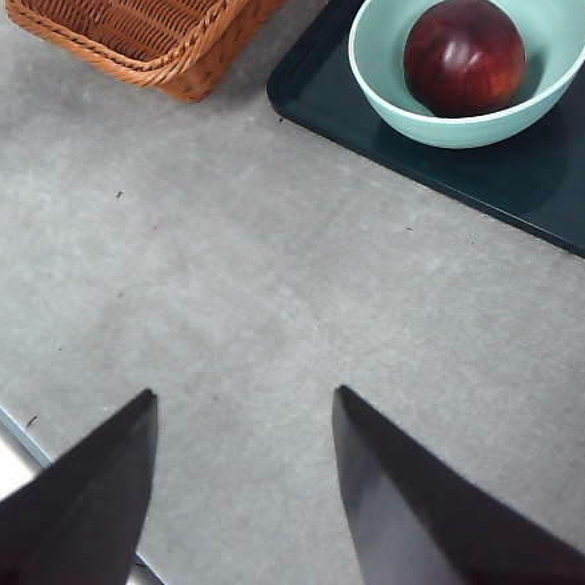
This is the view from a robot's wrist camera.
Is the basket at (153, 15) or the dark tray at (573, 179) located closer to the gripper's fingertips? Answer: the dark tray
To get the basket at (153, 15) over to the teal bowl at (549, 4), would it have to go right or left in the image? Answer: right
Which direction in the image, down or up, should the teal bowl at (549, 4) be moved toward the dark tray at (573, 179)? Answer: down
